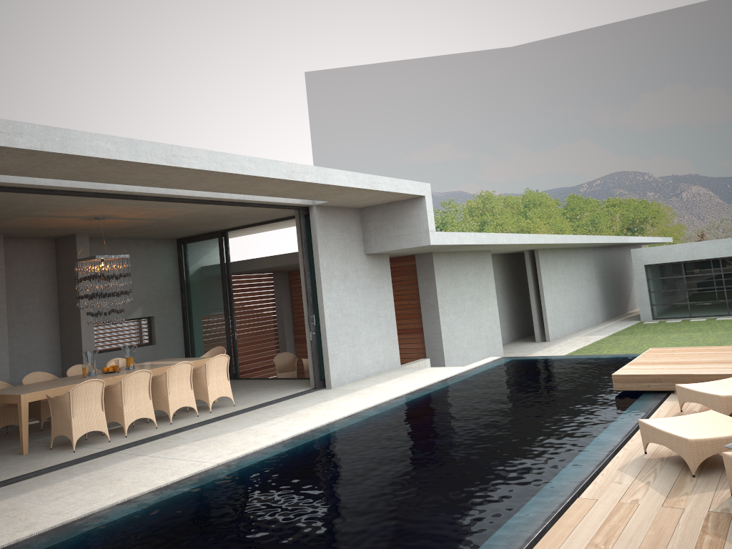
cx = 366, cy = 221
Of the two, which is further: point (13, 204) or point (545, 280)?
point (545, 280)

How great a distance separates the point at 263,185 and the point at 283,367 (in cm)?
792

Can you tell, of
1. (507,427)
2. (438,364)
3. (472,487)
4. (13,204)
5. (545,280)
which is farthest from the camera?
(545,280)

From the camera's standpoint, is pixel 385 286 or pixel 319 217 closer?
pixel 319 217

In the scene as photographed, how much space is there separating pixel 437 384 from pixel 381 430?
302cm

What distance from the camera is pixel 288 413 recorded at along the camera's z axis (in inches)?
362

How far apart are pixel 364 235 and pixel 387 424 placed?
17.0 ft

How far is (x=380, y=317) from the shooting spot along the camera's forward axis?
41.4 ft

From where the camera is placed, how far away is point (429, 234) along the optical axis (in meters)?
11.7

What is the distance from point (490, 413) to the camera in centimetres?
785

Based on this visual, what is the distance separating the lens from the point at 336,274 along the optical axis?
11642 mm

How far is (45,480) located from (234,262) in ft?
26.2

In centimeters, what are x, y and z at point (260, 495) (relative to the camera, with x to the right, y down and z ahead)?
(-93, 241, 556)

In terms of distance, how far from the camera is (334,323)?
11.4 meters

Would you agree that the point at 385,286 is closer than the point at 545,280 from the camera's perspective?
Yes

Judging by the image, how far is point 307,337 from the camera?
11409mm

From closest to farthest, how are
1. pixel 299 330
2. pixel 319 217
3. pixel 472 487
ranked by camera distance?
pixel 472 487 → pixel 319 217 → pixel 299 330

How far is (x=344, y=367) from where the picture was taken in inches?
450

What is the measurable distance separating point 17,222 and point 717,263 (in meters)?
22.4

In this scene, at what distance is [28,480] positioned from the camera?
6.88 m

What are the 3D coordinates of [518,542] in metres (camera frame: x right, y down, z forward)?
(0.98, 2.05, 4.04)

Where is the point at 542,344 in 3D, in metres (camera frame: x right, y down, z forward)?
(5.51, 3.82, 19.68)

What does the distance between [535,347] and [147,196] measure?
1384 centimetres
